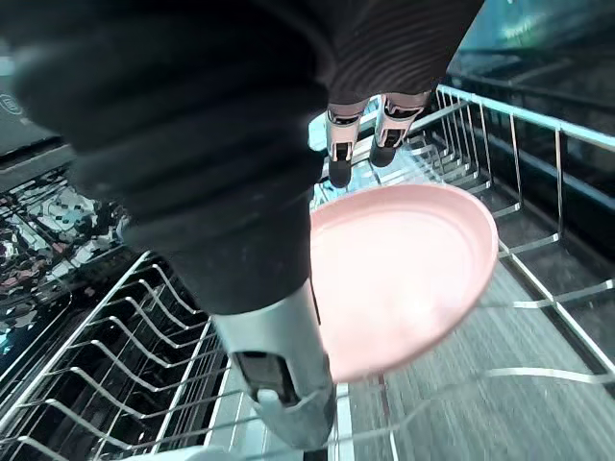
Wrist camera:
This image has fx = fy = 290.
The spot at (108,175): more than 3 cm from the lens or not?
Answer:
Yes
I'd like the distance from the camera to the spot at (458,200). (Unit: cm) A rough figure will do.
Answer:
It's about 20 cm away.
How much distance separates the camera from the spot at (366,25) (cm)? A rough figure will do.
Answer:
6 cm or so.
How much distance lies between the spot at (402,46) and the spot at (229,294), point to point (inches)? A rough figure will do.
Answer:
My estimate is 3 in.
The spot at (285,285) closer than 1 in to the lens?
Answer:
No
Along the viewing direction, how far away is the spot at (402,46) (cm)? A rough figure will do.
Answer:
The camera is 7 cm from the spot at (402,46).
